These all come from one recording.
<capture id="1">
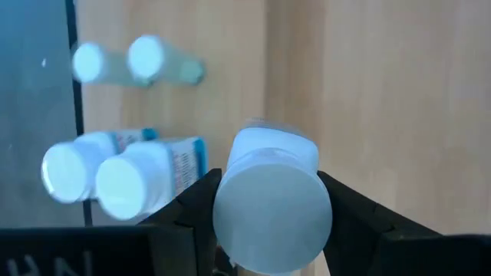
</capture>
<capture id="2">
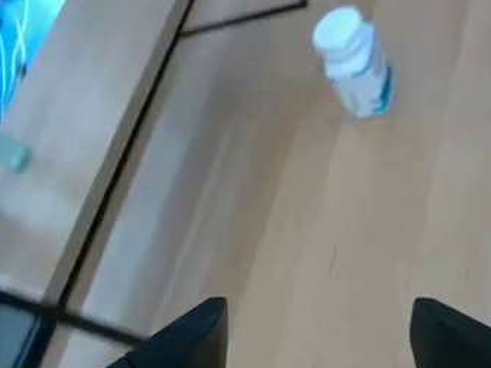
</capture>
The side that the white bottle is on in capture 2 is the right.
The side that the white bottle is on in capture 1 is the left.
